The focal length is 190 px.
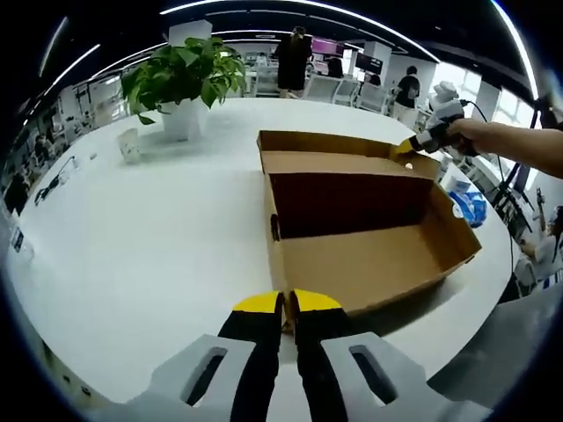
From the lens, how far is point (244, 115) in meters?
0.626

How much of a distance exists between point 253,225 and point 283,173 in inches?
4.07

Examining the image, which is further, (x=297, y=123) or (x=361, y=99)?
(x=361, y=99)

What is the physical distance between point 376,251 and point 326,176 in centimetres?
12.7

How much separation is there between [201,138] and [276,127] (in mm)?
233

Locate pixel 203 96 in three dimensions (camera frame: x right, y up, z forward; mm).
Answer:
(-182, 242, 316)

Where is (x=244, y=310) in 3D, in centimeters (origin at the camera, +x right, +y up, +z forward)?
(-2.2, -5.2, 8.4)

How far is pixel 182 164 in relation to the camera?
1.195ft

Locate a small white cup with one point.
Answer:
(130, 142)

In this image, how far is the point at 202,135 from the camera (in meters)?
0.479

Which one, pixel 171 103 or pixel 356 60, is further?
pixel 356 60

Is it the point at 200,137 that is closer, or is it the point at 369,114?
the point at 200,137

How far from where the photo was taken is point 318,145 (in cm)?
34.5

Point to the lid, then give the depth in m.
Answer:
(339, 155), 0.349 m

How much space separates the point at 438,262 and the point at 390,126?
2.827 ft

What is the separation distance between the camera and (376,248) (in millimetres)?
237

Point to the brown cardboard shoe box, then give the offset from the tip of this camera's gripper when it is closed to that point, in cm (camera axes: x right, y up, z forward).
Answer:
(369, 255), offset (11.2, -1.2, 10.4)

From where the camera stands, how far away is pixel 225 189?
0.316m

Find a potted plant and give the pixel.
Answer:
[185,75]

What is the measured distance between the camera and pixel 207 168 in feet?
1.176

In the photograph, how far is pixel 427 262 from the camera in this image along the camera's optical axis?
0.220m
